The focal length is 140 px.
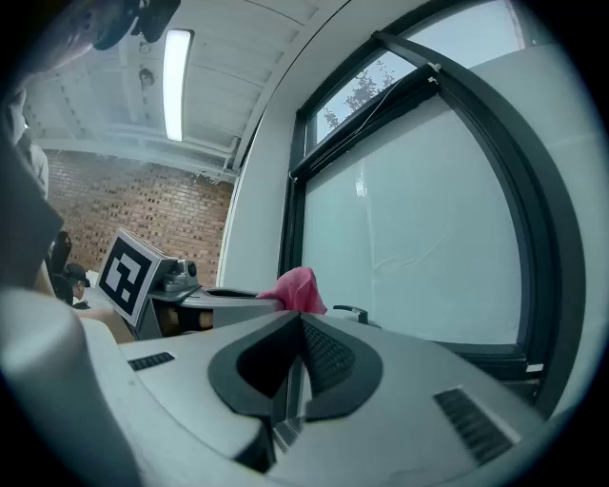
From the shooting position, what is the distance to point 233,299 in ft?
0.422

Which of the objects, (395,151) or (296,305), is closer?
(296,305)

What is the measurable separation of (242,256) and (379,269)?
0.590 metres

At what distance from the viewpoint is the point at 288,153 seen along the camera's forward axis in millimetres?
963

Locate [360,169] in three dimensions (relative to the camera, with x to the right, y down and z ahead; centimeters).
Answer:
(24.9, -29.5, 54.1)

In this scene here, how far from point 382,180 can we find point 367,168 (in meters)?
0.096

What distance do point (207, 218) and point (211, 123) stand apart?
1270 mm

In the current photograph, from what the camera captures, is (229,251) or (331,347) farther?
(229,251)

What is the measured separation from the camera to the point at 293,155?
950 millimetres

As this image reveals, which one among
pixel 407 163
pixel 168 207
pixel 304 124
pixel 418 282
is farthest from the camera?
pixel 168 207

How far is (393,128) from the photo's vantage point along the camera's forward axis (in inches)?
16.49

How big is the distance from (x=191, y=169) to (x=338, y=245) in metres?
2.260

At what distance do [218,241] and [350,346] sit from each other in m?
2.038

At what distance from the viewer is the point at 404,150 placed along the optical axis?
1.253ft

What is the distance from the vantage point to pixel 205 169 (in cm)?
171.9

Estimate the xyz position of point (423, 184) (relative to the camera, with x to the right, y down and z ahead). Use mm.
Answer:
(360, -164, 327)

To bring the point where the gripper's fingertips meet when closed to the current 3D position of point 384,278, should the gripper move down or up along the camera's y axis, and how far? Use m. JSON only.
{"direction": "down", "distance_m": 0.061}

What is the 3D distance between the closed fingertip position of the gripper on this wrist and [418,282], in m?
0.377

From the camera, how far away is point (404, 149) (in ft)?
1.251

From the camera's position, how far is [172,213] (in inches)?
57.44

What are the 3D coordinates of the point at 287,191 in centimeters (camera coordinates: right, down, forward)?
(-7.9, -30.3, 86.9)

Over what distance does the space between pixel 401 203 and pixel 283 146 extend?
0.918 meters

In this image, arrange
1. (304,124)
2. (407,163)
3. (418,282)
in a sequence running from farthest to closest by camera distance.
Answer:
1. (304,124)
2. (407,163)
3. (418,282)

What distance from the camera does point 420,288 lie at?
0.298 meters

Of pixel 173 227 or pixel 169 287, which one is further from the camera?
pixel 173 227

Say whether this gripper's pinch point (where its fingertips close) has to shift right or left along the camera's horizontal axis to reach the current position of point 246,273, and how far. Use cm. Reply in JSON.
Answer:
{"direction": "left", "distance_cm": 25.4}

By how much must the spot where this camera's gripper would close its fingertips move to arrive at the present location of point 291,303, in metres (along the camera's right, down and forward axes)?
(-0.002, 0.013, 0.035)
